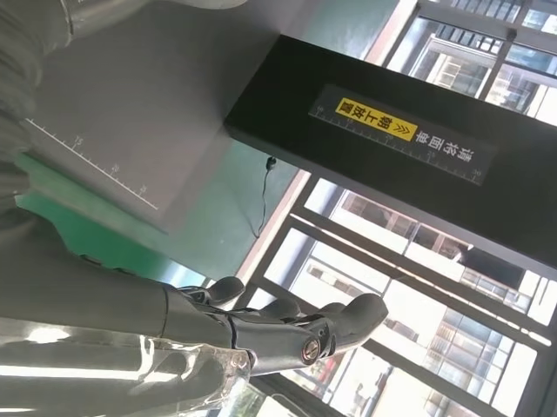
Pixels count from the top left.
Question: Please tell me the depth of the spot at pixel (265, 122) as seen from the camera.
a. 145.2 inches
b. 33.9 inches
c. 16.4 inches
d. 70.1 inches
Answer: c

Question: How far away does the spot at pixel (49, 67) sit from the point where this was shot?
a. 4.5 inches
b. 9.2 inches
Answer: b

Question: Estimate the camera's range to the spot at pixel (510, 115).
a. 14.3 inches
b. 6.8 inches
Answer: a

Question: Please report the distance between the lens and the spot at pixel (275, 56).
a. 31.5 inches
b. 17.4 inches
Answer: b

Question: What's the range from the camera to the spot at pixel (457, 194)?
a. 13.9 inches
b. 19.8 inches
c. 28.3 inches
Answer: a

